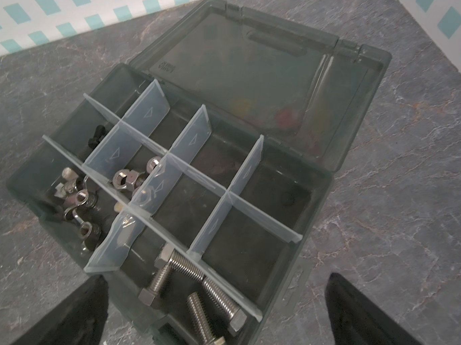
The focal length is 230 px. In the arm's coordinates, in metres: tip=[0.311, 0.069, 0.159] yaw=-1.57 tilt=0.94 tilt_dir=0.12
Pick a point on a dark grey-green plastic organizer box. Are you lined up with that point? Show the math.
Dark grey-green plastic organizer box: at (259, 248)
Going straight down, the gripper lands at: (235, 287)
Offset right in the picture ≈ 0.024 m
Offset up in the picture ≈ 0.033 m
Picture right, in the arm's axes = (cos(yaw), sin(yaw)) = (cos(-1.57), sin(-1.57)) = (0.001, -1.000)
Picture up, in the arm's axes = (-sin(yaw), cos(yaw)) = (1.000, 0.001)
Move = offset right · picture right + offset up · picture up = 0.024 · (0.001, -1.000) + 0.033 · (1.000, 0.001) = (0.033, -0.024) m
Target = tip + move = (0.311, 0.069) + (0.033, -0.024) = (0.344, 0.045) m
Length of the move = √(0.033² + (-0.024)²) = 0.041 m
Lined up (within 0.02 m)? 0.041 ≥ 0.02, so no
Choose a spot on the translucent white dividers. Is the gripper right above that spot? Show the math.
Translucent white dividers: at (148, 112)
Going straight down, the gripper lands at: (235, 287)
Offset right in the picture ≈ -0.102 m
Offset up in the picture ≈ 0.184 m
Picture right, in the arm's axes = (cos(yaw), sin(yaw)) = (cos(-1.57), sin(-1.57)) = (0.001, -1.000)
Picture up, in the arm's axes = (-sin(yaw), cos(yaw)) = (1.000, 0.001)
Move = offset right · picture right + offset up · picture up = -0.102 · (0.001, -1.000) + 0.184 · (1.000, 0.001) = (0.184, 0.102) m
Target = tip + move = (0.311, 0.069) + (0.184, 0.102) = (0.495, 0.171) m
Length of the move = √(0.184² + 0.102²) = 0.210 m
Lined up (within 0.02 m)? 0.210 ≥ 0.02, so no
